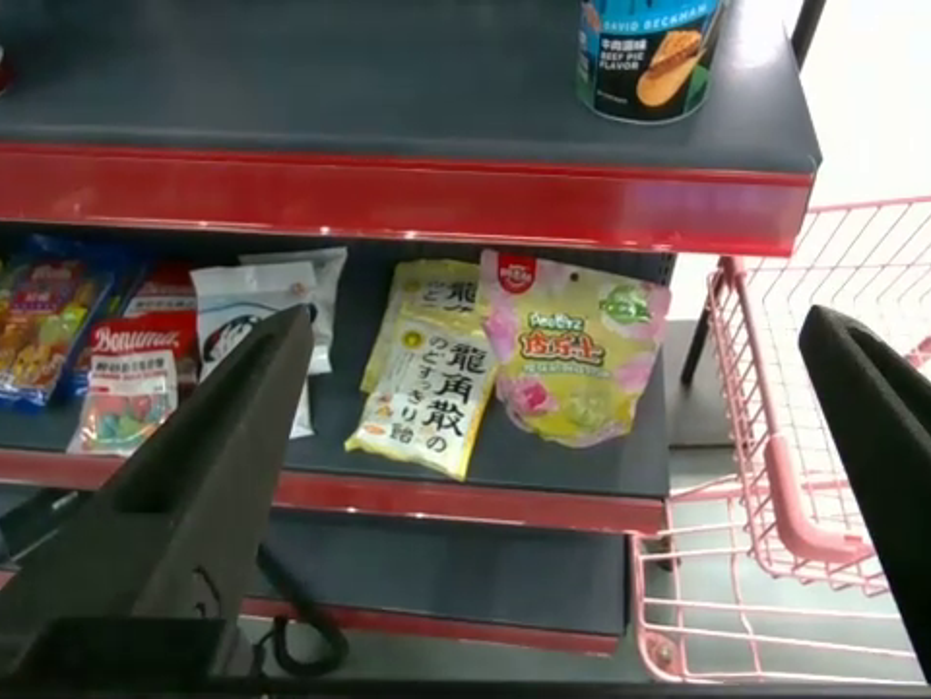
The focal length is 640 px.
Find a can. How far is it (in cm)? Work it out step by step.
Location: (646, 37)
Edges: (578, 62), (710, 62)
Size in pixels = 710 - 578 = 132 px
Real size: about 5.8 cm
Depth = focal length * real size / size in pixels = 640 * 5.8 / 132 = 28.1 cm
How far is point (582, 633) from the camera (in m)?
0.948
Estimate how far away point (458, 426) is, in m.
0.668
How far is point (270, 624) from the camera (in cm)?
103.1
